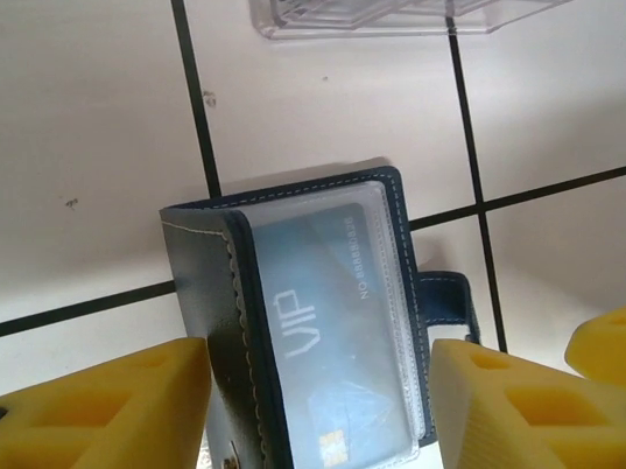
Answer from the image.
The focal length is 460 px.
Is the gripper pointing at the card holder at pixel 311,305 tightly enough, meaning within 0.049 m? yes
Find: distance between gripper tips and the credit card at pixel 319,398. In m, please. 0.061 m from the fingertips.
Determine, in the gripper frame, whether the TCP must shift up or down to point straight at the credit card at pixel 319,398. It's down.
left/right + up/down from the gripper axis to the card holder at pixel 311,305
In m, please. Shift 0.002 m left and 0.025 m down.
